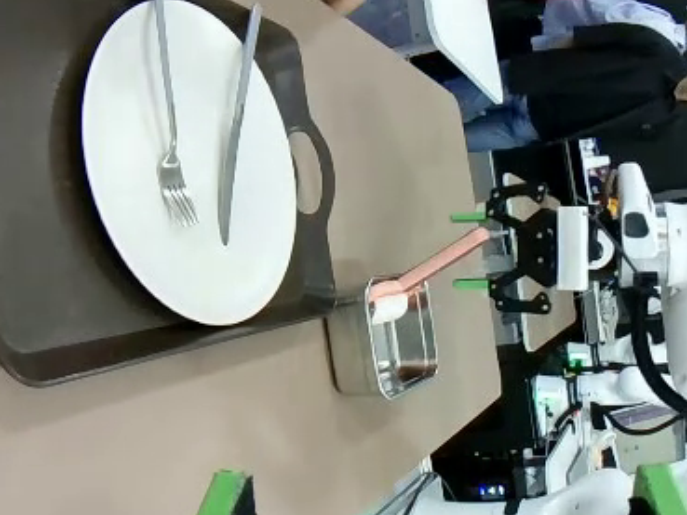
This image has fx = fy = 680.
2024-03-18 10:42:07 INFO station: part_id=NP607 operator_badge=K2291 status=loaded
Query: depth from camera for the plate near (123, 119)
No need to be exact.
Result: That's 18 inches.
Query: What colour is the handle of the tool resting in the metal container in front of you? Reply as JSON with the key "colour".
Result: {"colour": "pink"}
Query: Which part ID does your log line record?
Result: NP607
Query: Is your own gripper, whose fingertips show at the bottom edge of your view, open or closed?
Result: It is open.
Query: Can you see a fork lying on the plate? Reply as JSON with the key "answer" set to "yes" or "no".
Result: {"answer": "yes"}
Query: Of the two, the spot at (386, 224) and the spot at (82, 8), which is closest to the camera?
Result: The spot at (82, 8) is closer.
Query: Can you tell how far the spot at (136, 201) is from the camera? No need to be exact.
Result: Roughly 18 inches.
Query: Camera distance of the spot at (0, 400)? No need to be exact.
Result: Its depth is about 14 inches.
